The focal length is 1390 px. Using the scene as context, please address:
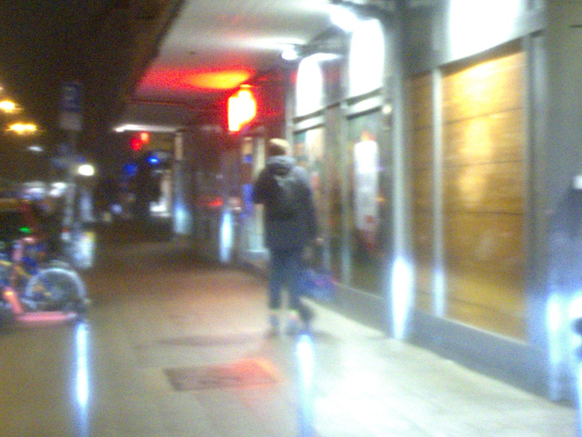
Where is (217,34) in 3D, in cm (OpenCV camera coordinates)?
(-92, -230, 1759)

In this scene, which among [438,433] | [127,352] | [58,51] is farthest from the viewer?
[58,51]

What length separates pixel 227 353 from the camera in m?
13.3

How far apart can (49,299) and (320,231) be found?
15.9 feet

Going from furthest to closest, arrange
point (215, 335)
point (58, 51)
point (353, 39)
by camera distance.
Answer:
point (58, 51)
point (353, 39)
point (215, 335)

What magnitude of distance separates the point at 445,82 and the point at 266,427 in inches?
167

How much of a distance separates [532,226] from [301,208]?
15.3 ft

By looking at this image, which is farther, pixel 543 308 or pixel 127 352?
pixel 127 352

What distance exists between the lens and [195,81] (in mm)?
24566

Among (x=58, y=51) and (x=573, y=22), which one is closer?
(x=573, y=22)

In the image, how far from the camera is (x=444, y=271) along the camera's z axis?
12.2 meters

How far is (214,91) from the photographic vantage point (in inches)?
1045

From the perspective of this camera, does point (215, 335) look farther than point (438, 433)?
Yes

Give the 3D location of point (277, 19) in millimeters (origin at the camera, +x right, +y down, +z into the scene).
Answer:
(-149, -2252, 15870)

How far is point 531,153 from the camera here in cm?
976

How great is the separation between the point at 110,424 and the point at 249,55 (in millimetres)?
11084

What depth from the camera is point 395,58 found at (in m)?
13.4

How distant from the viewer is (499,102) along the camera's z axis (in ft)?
34.5

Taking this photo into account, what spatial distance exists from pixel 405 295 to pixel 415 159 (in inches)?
50.2

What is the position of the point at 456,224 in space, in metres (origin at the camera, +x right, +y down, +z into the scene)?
(1.41, 0.05, 11.88)

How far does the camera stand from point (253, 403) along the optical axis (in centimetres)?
986

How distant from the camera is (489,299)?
10752mm

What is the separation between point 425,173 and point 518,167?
2.89 m
